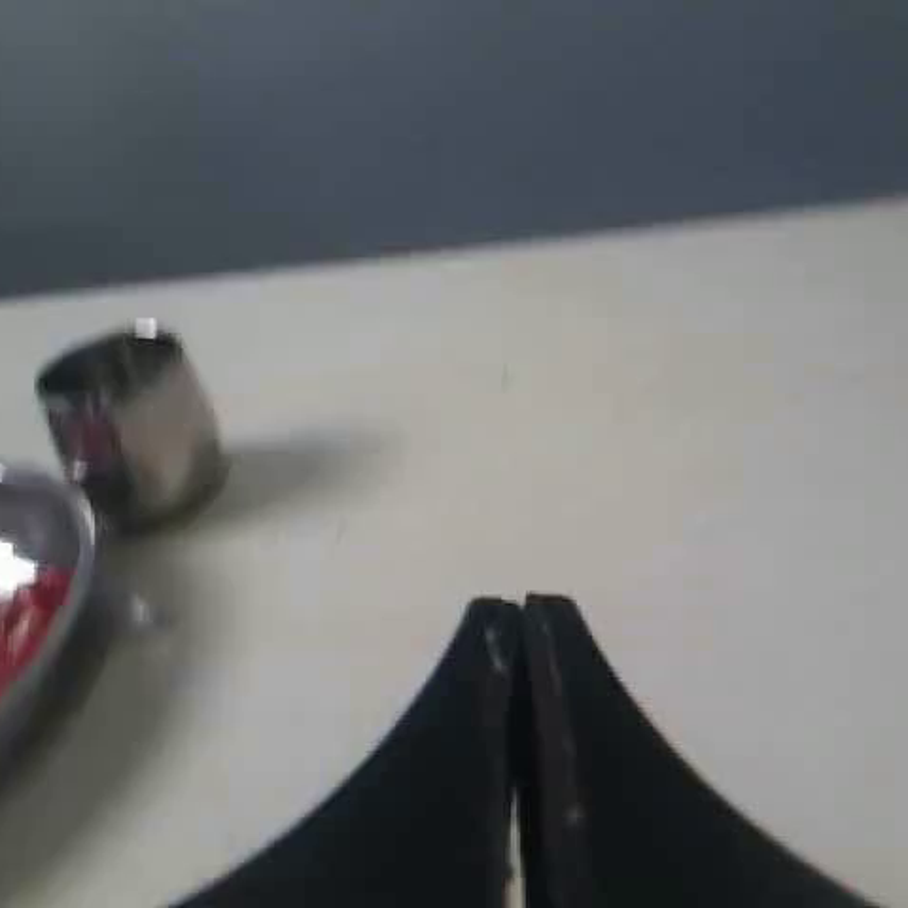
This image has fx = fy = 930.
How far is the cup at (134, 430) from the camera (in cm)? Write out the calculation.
Physical size ≈ 9.8 cm
Edge pixels: (94, 339), (174, 519)
Size in the image = sqrt((174 - 94)^2 + (519 - 339)^2) = 197 px
Depth = focal length * physical size / size in the image = 930 * 9.8 / 197 = 46.3 cm
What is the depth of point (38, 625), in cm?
39.6
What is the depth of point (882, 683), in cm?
33.3
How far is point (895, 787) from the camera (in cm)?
29.9
